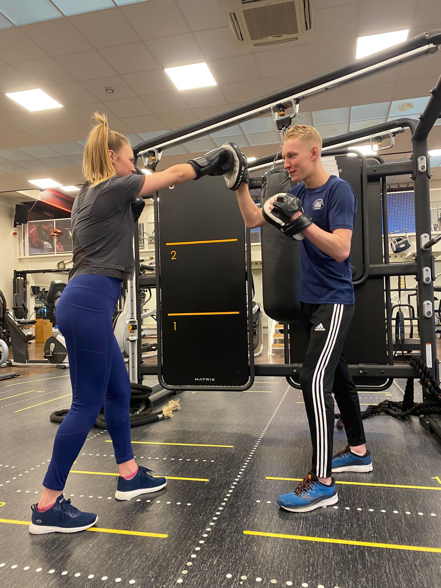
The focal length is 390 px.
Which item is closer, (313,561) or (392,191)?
(313,561)

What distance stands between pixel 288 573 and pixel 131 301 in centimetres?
220

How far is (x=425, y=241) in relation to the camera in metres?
2.32

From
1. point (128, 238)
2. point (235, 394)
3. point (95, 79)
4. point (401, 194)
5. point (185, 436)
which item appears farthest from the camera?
point (401, 194)

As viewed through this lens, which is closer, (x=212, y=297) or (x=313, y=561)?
(x=313, y=561)

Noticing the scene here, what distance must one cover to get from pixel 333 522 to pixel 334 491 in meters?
0.16

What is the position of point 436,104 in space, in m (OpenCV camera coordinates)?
(1.05, -0.92, 1.91)

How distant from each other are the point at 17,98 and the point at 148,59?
223cm

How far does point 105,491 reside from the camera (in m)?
1.72

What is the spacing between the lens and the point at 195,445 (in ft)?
7.44

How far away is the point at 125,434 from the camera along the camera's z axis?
5.38 feet

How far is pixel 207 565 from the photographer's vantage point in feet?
3.91

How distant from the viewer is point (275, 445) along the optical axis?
7.25 ft

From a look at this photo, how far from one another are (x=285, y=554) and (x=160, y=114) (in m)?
6.48

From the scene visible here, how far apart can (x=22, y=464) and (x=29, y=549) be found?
838 mm

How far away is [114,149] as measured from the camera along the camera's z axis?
4.95 ft

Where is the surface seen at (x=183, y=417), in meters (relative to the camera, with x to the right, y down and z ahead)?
(-0.27, 0.91, 2.88)

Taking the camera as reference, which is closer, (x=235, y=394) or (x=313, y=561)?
(x=313, y=561)

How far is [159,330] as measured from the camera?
8.86 feet

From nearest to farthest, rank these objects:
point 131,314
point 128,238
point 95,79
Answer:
point 128,238, point 131,314, point 95,79

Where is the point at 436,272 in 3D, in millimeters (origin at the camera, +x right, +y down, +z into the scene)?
(5420, -552, 9852)

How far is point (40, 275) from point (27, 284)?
801 millimetres

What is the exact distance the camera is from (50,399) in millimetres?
3646
